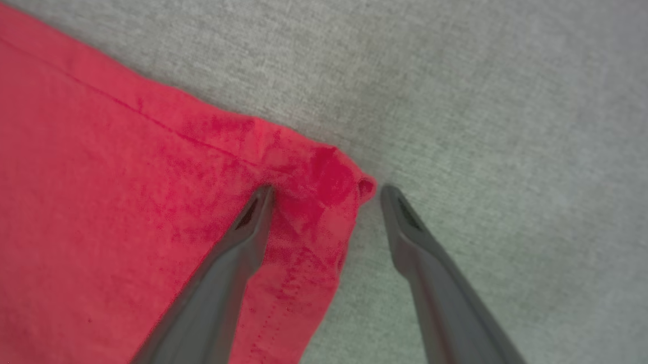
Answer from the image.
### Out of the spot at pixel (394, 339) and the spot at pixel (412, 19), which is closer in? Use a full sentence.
Between the spot at pixel (394, 339) and the spot at pixel (412, 19), the one more in the foreground is the spot at pixel (412, 19).

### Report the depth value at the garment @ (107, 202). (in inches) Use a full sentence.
Along the camera's viewing axis, the garment @ (107, 202) is 4 inches out.

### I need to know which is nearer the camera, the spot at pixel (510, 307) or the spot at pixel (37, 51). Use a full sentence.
For the spot at pixel (510, 307) versus the spot at pixel (37, 51), closer to the camera is the spot at pixel (37, 51).

